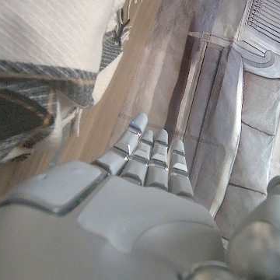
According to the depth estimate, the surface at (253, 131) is 515 mm from the camera.
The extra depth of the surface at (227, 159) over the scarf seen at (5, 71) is 368 mm.
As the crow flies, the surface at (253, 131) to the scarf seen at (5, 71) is 602 mm.
